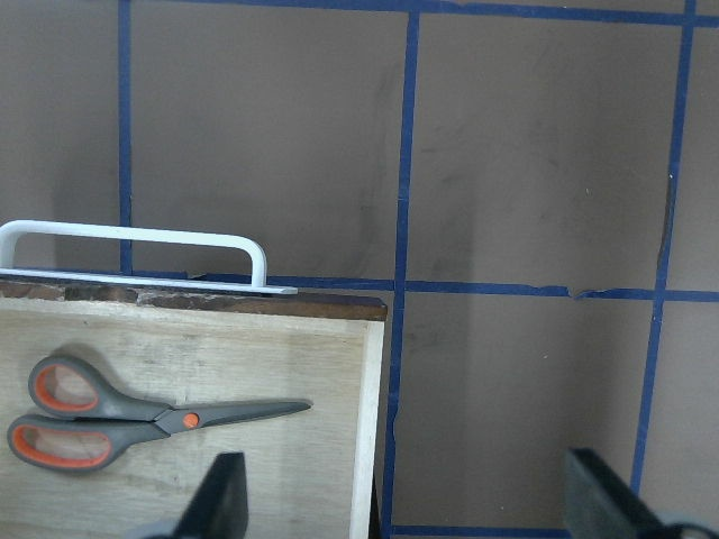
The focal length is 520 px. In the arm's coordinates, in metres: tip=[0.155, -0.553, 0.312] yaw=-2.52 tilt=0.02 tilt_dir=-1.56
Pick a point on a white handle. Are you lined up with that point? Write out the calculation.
White handle: at (11, 230)
Spot straight below the gripper: (380, 346)
Gap right in the image ≈ -0.223 m
Gap up in the image ≈ 0.074 m
Image right, in the arm's axes = (cos(yaw), sin(yaw)) = (cos(-2.52), sin(-2.52)) = (-0.813, -0.582)
Image up, in the arm's axes = (-sin(yaw), cos(yaw)) = (0.582, -0.813)
Move = gap right * image right + gap up * image up = -0.223 * (-0.813, -0.582) + 0.074 * (0.582, -0.813) = (0.224, 0.070) m
Target = tip + move = (0.155, -0.553) + (0.224, 0.070) = (0.379, -0.483) m
Distance to move = sqrt(0.224^2 + 0.070^2) = 0.235 m
Lined up (within 0.02 m)? 0.235 >= 0.02, so no
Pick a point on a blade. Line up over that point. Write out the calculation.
Blade: at (181, 420)
Spot straight below the gripper: (380, 346)
Gap right in the image ≈ -0.135 m
Gap up in the image ≈ -0.057 m
Image right, in the arm's axes = (cos(yaw), sin(yaw)) = (cos(-2.52), sin(-2.52)) = (-0.813, -0.582)
Image up, in the arm's axes = (-sin(yaw), cos(yaw)) = (0.582, -0.813)
Move = gap right * image right + gap up * image up = -0.135 * (-0.813, -0.582) + (-0.057) * (0.582, -0.813) = (0.077, 0.125) m
Target = tip + move = (0.155, -0.553) + (0.077, 0.125) = (0.232, -0.428) m
Distance to move = sqrt(0.077^2 + 0.125^2) = 0.147 m
Lined up to begin with (within 0.02 m)? 0.147 >= 0.02, so no
